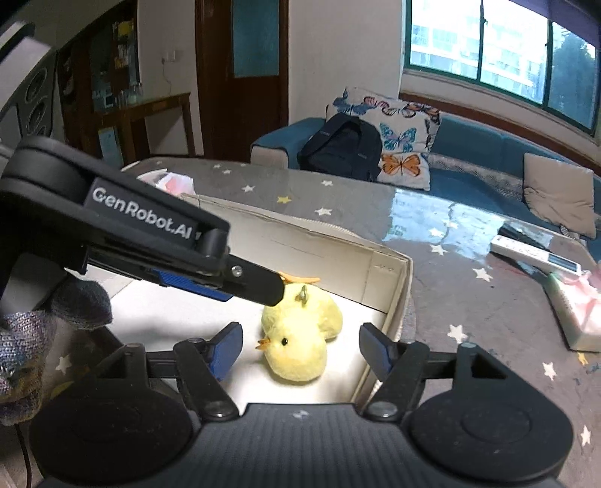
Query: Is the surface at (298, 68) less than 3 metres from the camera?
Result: yep
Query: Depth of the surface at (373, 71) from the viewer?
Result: around 1.553 metres
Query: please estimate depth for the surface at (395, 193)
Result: around 0.495 metres
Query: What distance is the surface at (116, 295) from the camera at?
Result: around 0.271 metres
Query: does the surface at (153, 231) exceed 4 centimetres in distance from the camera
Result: yep
